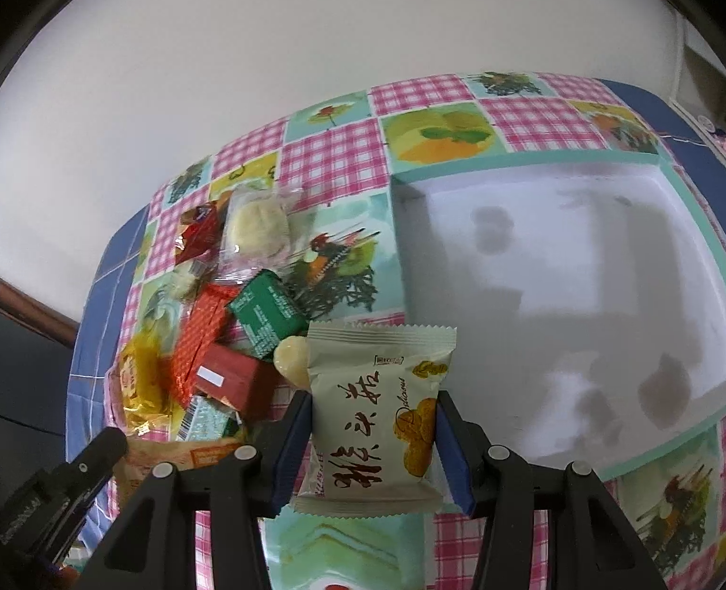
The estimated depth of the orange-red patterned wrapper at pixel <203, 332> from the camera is 9.4 inches.
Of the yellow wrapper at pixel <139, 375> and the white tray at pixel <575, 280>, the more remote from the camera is the yellow wrapper.
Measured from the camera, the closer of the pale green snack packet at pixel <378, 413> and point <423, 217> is the pale green snack packet at pixel <378, 413>.
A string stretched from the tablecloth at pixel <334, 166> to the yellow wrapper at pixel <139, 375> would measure 11.3 inches.
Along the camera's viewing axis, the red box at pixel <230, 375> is 7.6 inches out.
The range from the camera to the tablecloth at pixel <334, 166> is 11.2 inches.
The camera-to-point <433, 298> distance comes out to 7.6 inches.
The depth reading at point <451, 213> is 8.6 inches.
